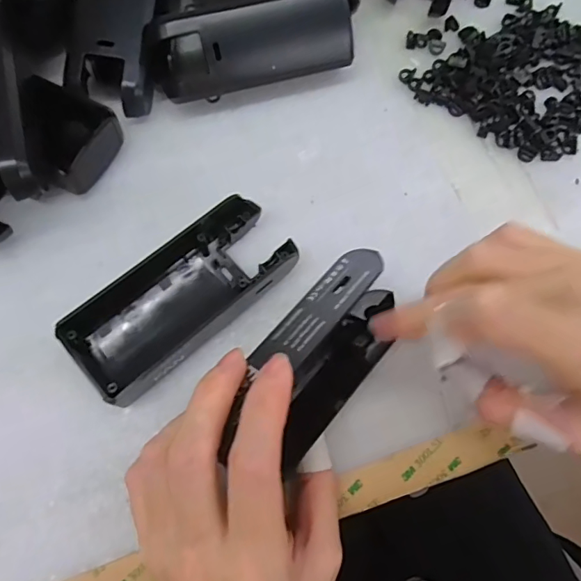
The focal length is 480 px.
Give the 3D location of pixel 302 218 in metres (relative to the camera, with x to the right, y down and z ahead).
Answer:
(0.006, -0.039, 0.260)

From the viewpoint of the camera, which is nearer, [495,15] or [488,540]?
[495,15]

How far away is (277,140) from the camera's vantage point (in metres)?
0.27

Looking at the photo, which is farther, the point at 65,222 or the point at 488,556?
the point at 488,556

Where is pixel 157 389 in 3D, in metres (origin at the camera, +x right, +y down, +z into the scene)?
(-0.063, 0.047, 0.228)

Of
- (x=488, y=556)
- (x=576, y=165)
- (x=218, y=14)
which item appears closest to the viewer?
(x=218, y=14)

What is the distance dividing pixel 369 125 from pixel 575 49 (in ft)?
0.47

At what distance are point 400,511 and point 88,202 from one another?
0.38 meters

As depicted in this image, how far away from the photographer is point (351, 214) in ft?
0.86

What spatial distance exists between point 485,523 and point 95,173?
0.42 meters

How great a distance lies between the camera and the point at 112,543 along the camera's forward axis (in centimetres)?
20.6

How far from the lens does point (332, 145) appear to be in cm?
27.5

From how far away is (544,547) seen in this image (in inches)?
16.38

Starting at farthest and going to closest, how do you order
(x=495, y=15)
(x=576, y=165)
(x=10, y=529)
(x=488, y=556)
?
(x=488, y=556) → (x=495, y=15) → (x=576, y=165) → (x=10, y=529)

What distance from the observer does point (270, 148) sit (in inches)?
10.71

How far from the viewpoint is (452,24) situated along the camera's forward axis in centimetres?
30.5

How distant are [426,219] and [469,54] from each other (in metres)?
0.11

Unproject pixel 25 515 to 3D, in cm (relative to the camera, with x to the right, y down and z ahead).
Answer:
(-11.4, 9.7, 20.8)

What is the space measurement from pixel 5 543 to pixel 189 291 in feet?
0.43

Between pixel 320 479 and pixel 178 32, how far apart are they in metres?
0.23

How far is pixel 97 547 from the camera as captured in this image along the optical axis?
20.5 centimetres

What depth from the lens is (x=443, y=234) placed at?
256 millimetres

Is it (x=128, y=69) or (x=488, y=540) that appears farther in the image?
(x=488, y=540)
